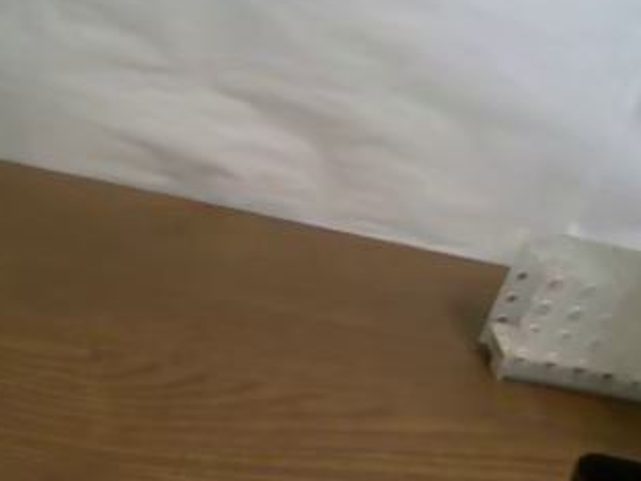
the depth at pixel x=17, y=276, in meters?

0.445

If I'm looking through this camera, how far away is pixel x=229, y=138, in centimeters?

60.8

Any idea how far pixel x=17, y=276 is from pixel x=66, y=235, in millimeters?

75

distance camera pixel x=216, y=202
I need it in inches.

25.0

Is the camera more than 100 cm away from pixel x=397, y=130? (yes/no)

no

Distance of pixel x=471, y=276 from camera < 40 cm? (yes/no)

no

